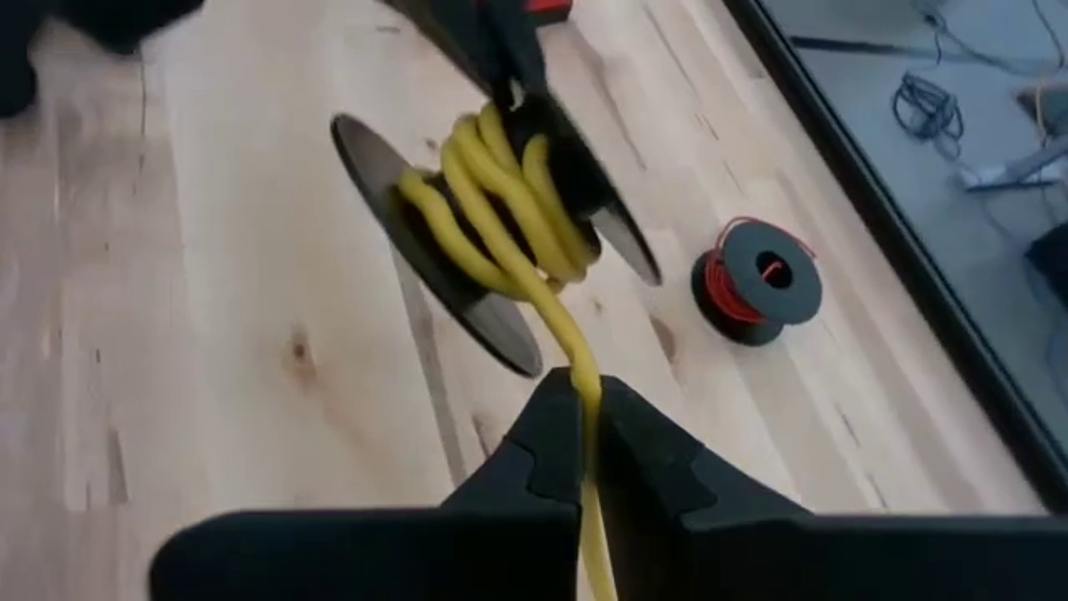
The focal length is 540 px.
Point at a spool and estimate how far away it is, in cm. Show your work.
Location: (755, 276)
Opposite edges: (714, 327), (800, 241)
Size in the image = √((800 - 714)² + (327 - 241)²) = 122 px
True size ≈ 7.2 cm
Distance from the camera = focal length · true size / size in the image = 540 · 7.2 / 122 = 31.9 cm
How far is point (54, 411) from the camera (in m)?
0.19
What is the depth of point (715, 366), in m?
0.30
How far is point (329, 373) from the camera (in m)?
0.23
